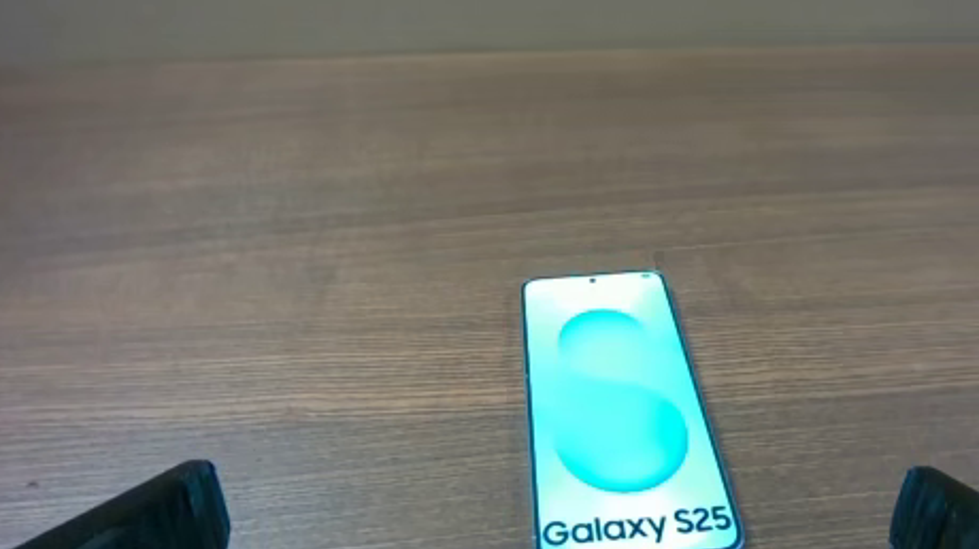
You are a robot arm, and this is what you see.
Prompt: What left-right and up-down translation of the end effector aligns it with the phone at (635, 501), leaving depth alone? No need to be exact.
Response: Aligning the claw with the phone at (635, 501) in the gripper frame takes 2 centimetres right and 11 centimetres down.

Prompt: Still short of the phone at (635, 501) after the jaws advance 7 centimetres straight ahead?
Response: Yes.

